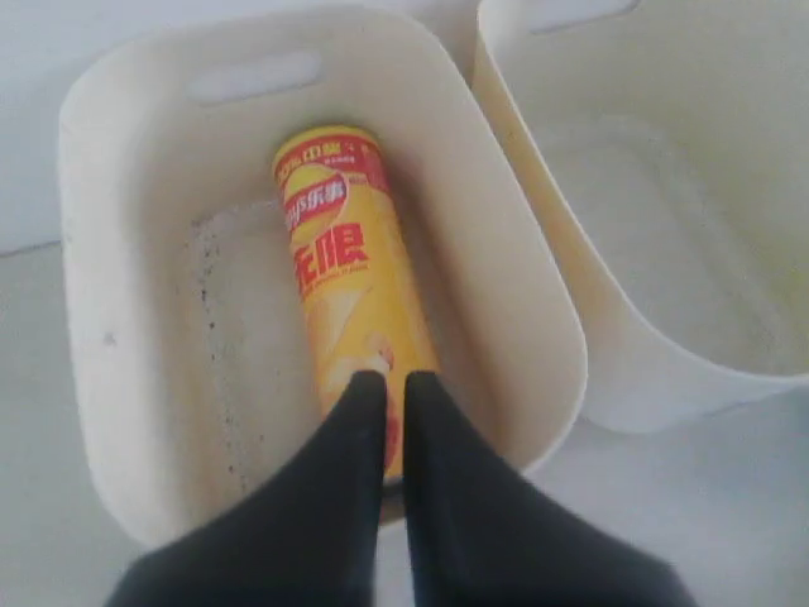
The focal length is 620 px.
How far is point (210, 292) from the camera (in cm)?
40.1
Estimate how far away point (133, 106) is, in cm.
31.7
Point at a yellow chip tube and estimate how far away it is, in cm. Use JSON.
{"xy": [336, 291], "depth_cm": 33.0}
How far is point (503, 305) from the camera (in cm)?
29.2
